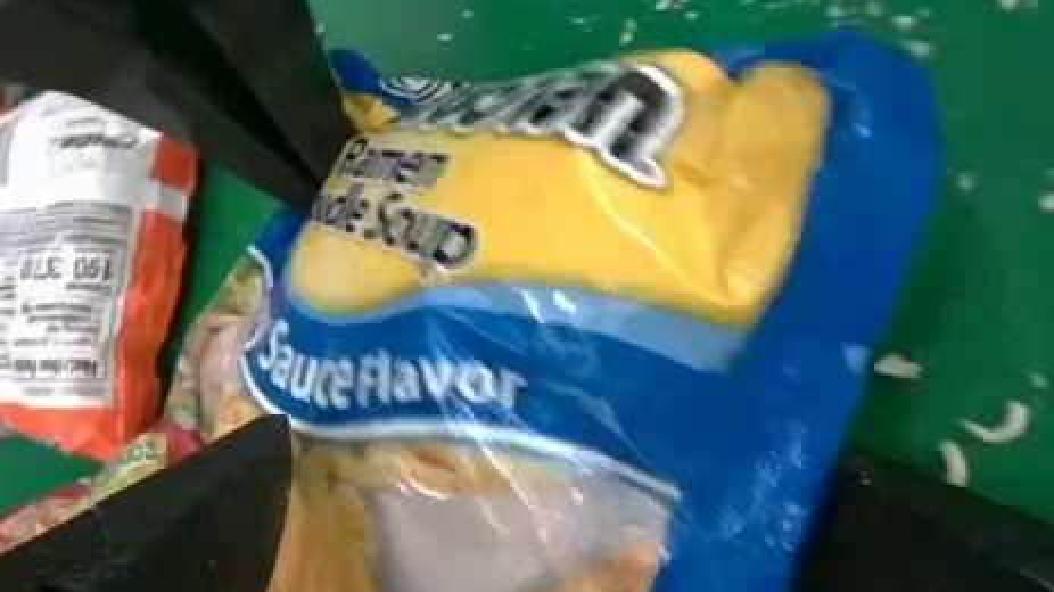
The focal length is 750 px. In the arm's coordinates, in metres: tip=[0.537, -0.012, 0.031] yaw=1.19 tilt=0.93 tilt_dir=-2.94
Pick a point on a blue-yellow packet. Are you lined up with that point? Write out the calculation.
Blue-yellow packet: at (552, 329)
Spot straight below the gripper: (539, 460)
Offset right in the picture ~ 0.017 m
Offset up in the picture ~ 0.008 m
Picture right, in the arm's axes = (cos(yaw), sin(yaw)) = (cos(1.19), sin(1.19)) = (0.372, 0.928)
Picture up, in the arm's axes = (-sin(yaw), cos(yaw)) = (-0.928, 0.372)
Move = offset right * picture right + offset up * picture up = 0.017 * (0.372, 0.928) + 0.008 * (-0.928, 0.372) = (-0.001, 0.019) m
New position = tip + move = (0.537, -0.012) + (-0.001, 0.019) = (0.536, 0.007) m
Length of the move = sqrt((-0.001)**2 + 0.019**2) = 0.019 m
Lined up (within 0.02 m)? 0.019 < 0.02, so yes
